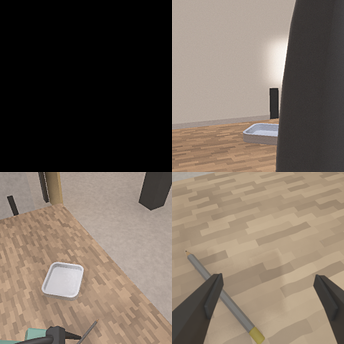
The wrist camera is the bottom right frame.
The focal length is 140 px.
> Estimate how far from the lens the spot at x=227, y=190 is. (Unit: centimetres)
Around 26 centimeters
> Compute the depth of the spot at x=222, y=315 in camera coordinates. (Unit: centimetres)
Around 14 centimeters
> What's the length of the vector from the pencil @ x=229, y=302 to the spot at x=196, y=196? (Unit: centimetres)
Around 21 centimeters
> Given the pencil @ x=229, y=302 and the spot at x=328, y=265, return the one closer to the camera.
The pencil @ x=229, y=302
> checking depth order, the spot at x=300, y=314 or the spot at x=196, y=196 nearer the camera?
The spot at x=300, y=314
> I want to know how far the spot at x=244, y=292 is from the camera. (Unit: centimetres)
Around 15 centimeters
